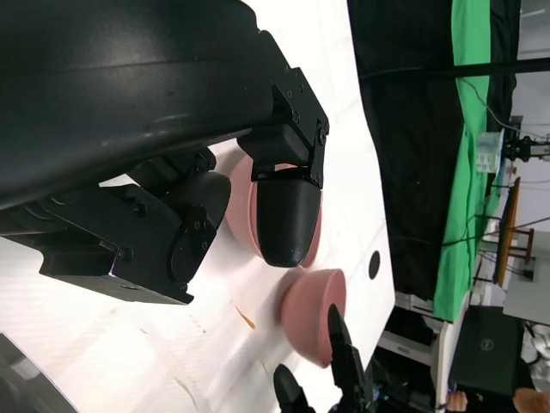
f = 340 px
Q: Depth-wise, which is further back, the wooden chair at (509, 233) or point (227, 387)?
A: the wooden chair at (509, 233)
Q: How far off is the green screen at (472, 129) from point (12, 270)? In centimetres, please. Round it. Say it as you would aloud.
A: ninety centimetres
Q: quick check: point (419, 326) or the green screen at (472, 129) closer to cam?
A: the green screen at (472, 129)
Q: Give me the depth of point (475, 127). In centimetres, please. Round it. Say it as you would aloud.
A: eighty-three centimetres
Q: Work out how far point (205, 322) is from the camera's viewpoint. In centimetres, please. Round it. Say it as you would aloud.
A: thirty-four centimetres
